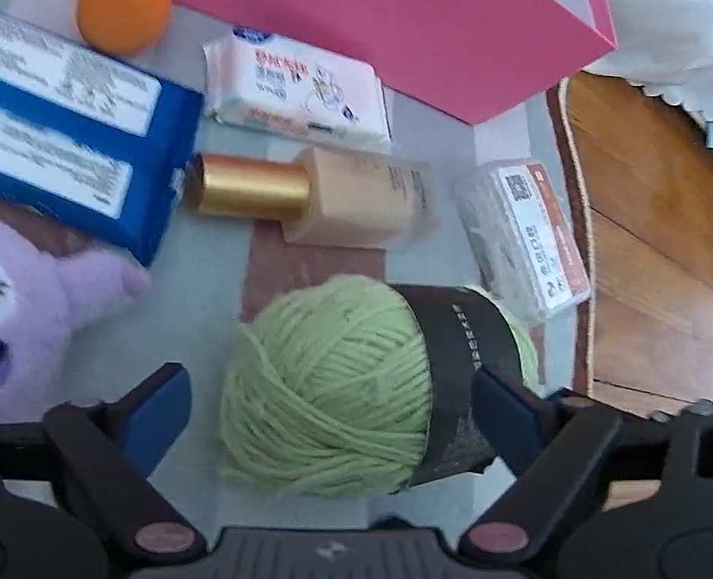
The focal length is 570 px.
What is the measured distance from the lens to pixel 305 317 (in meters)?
0.164

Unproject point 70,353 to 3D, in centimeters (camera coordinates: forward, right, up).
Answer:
(17.7, -9.8, -2.4)

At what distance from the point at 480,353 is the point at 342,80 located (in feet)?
0.493

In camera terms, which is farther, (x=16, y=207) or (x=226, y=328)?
(x=226, y=328)

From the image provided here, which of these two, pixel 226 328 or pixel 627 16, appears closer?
pixel 226 328

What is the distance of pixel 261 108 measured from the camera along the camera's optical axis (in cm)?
23.0

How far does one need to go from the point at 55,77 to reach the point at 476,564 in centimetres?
20.4

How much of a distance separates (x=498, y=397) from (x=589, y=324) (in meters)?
0.263

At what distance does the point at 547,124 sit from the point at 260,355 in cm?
31.9

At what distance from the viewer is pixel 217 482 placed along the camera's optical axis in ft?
0.638

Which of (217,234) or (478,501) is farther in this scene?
(478,501)

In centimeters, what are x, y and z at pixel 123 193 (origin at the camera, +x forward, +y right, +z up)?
(18.5, -8.1, 3.3)

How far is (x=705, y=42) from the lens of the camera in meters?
0.395

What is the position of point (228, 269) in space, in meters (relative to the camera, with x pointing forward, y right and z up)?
(0.222, -0.051, 0.008)

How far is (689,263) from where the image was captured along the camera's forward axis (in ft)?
1.680

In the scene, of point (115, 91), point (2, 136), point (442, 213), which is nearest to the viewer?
point (2, 136)

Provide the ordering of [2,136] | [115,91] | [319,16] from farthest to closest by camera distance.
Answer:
[319,16] → [115,91] → [2,136]

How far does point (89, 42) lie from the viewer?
19.8 centimetres

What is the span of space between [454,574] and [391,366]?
0.103 meters

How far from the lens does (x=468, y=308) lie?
183 mm

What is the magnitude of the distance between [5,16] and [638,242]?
472 millimetres

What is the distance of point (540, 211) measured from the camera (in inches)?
11.77

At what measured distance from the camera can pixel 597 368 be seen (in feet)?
1.176
